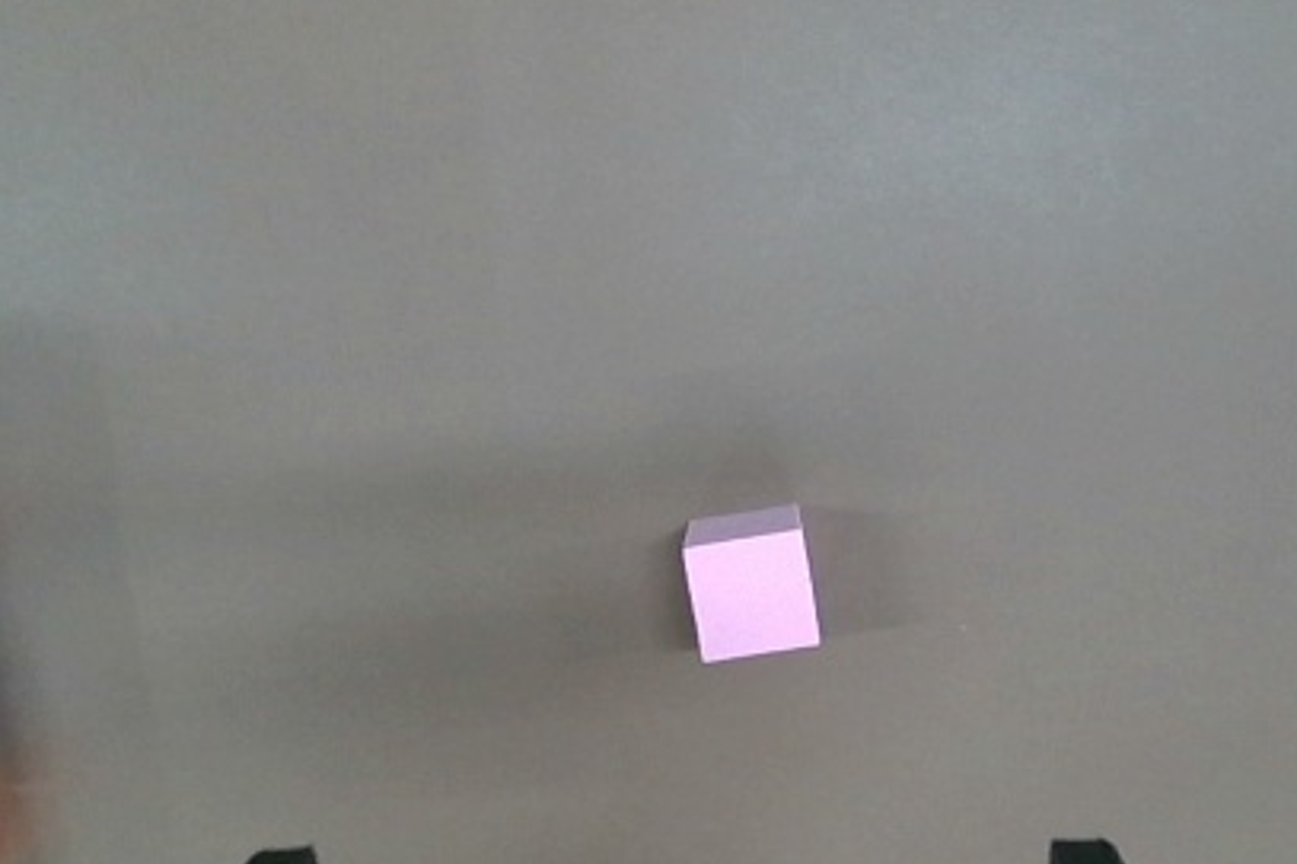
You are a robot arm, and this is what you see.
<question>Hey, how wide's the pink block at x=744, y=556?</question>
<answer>A grasp on the pink block at x=744, y=556 requires a jaw opening of about 6 cm.</answer>
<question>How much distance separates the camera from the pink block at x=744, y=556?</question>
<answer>The camera depth at the pink block at x=744, y=556 is 61 cm.</answer>
